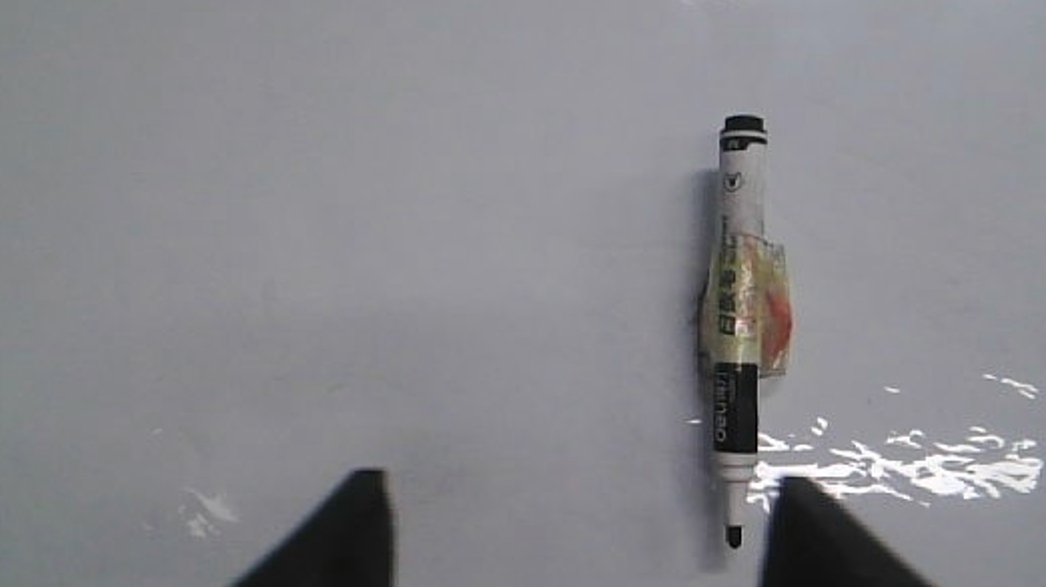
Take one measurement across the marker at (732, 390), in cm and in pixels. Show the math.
Real span: about 13.5 cm
Edges: (728, 543), (740, 115)
Span in the image = sqrt((740 - 728)^2 + (543 - 115)^2) = 428 px
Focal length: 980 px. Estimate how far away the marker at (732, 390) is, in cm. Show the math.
Distance = focal length * real span / span in the image = 980 * 13.5 / 428 = 30.9 cm
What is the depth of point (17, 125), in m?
0.353
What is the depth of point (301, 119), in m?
0.351
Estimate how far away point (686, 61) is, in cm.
34.9
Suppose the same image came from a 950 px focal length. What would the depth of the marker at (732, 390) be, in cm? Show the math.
Distance = focal length * real span / span in the image = 950 * 13.5 / 428 = 30.0 cm
